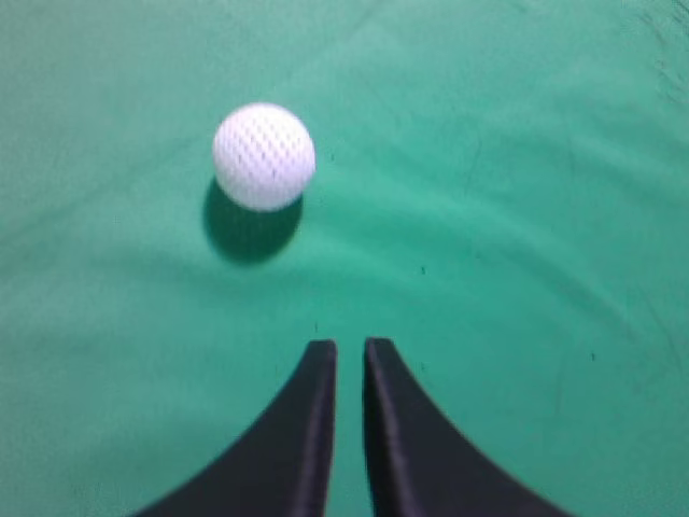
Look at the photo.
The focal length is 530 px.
Can you tell how far the surface at x=558, y=25 is from the camera? Answer in inches. Number only.
=> 9.8
Next: the surface at x=488, y=316 or the surface at x=241, y=141, which is closer to the camera?
=> surface at x=241, y=141
From this vantage point, how far off is the surface at x=567, y=143? Answer in inches. Number only.
=> 9.7
Camera-to-surface at x=614, y=265 range? Answer in inches. Number only.
=> 9.6
Depth to the surface at x=172, y=183, please. Answer in inches. Number only.
=> 8.7
How far away does the surface at x=475, y=47 sit from the point where this was shot? Answer in inches. Number only.
=> 9.6
